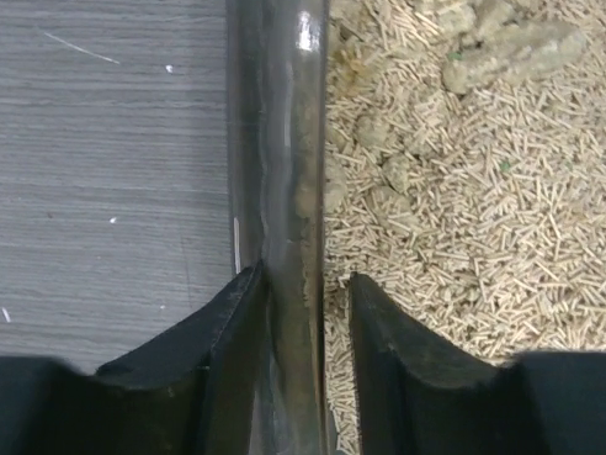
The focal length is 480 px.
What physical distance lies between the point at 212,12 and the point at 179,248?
0.345 feet

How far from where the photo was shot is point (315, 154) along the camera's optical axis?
118mm

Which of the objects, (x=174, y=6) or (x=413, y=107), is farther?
(x=174, y=6)

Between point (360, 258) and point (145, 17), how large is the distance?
0.464 ft

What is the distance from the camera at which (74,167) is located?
218 mm

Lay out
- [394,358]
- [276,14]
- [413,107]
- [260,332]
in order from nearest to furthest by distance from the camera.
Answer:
[394,358], [276,14], [260,332], [413,107]

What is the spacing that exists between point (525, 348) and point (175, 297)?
150mm

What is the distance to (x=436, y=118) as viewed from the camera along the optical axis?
0.178m

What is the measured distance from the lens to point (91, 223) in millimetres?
219

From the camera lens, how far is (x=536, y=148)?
180 millimetres

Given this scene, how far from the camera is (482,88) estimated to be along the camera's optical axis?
0.578 feet

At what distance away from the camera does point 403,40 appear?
17.4 cm

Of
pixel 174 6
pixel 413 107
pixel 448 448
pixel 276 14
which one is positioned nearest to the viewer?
pixel 448 448

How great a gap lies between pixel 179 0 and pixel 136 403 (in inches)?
8.12

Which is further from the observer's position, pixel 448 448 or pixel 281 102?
pixel 281 102

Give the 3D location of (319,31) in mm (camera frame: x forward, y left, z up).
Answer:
(114, -4, 47)

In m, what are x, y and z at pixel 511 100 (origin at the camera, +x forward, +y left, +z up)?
(0.178, -0.078, 0.048)

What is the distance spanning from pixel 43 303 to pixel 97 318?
2.7 cm

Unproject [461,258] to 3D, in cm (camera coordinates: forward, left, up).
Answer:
(18.4, -6.1, -1.2)

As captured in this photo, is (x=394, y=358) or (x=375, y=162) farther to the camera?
(x=375, y=162)

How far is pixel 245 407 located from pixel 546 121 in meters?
0.151

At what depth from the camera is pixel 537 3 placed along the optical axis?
175 millimetres

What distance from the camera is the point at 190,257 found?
0.217 meters
